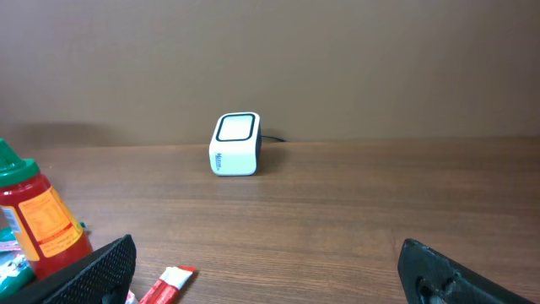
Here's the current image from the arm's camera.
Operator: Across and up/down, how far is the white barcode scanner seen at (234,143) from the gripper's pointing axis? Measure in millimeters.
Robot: 63 millimetres left / 129 millimetres down.
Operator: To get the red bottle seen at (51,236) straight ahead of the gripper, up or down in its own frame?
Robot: Down.
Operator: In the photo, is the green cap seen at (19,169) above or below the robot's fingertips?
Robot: Above.
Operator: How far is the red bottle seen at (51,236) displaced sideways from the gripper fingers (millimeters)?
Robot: 241 millimetres left.
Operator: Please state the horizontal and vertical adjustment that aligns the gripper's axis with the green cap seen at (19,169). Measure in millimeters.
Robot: 254 millimetres left / 61 millimetres down.
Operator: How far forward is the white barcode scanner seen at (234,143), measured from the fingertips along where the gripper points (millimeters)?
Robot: 397 millimetres.
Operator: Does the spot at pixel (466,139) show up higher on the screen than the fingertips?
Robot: Yes.
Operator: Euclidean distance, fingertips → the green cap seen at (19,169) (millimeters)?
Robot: 312 millimetres.
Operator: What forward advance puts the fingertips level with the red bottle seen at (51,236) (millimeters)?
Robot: 162 millimetres.
